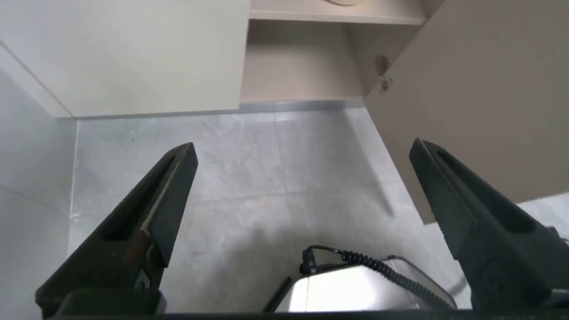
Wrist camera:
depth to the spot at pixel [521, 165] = 50.9 cm
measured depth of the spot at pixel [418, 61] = 65.9 cm
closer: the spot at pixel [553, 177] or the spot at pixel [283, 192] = the spot at pixel [553, 177]
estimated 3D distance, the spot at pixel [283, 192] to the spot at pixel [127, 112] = 44.9 cm
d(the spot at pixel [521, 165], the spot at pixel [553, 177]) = 4.8 cm
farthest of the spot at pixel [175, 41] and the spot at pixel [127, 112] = the spot at pixel [127, 112]
